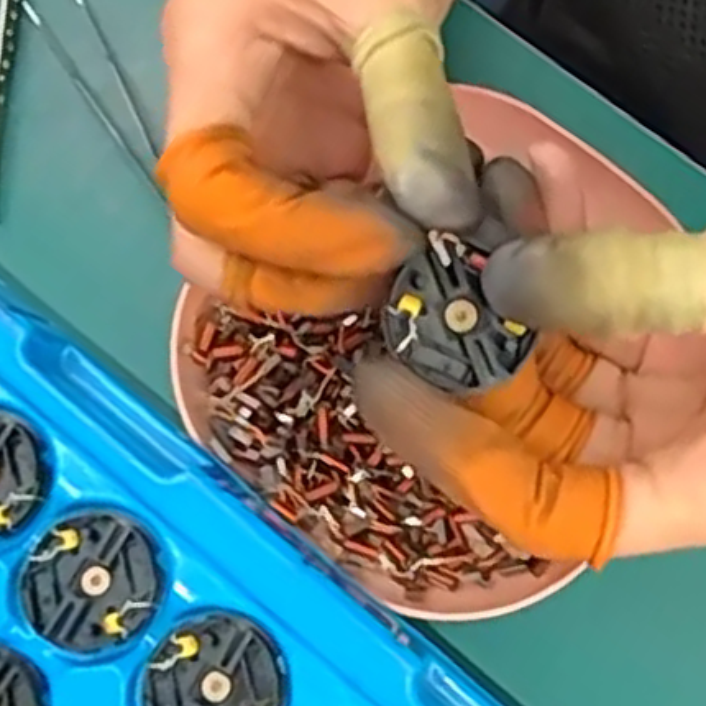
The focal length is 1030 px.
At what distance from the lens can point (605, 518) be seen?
19.4cm

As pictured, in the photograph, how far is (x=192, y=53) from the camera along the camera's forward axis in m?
0.22

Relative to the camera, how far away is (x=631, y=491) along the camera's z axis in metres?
0.20

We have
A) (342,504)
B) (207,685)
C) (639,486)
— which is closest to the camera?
(639,486)

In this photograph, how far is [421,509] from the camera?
28.2 cm

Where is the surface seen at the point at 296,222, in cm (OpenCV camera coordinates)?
(-1.1, -2.6, 20.3)

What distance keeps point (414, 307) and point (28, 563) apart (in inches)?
4.55

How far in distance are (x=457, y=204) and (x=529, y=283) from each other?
0.078ft

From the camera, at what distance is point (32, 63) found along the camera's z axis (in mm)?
329

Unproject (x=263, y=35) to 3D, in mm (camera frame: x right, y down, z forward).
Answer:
(-19, -69, 223)

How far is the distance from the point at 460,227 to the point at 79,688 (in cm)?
13.9

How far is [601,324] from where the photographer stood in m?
0.18

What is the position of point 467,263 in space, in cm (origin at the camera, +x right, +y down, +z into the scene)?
(2.3, -1.8, 20.4)

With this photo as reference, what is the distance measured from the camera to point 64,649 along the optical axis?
248mm

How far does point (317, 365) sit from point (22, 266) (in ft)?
0.34

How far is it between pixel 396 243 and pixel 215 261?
46mm

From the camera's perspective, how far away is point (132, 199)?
0.32 meters

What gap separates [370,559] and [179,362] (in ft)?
0.24

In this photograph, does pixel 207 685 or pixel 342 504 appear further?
pixel 342 504

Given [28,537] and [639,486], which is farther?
[28,537]

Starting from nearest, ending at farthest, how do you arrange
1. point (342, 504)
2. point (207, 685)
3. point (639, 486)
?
point (639, 486)
point (207, 685)
point (342, 504)

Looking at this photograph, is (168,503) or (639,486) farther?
(168,503)

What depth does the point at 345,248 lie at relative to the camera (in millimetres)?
203
